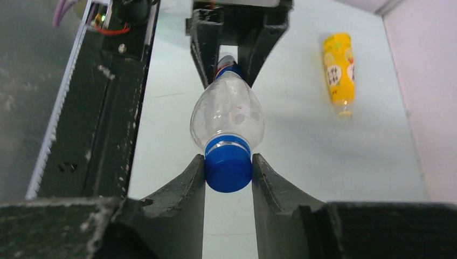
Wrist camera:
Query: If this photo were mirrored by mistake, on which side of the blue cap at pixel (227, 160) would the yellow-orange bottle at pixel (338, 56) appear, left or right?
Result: left
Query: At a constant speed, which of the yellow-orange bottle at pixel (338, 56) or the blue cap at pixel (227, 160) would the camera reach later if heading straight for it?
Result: the yellow-orange bottle
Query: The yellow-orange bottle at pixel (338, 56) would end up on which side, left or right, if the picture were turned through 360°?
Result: right
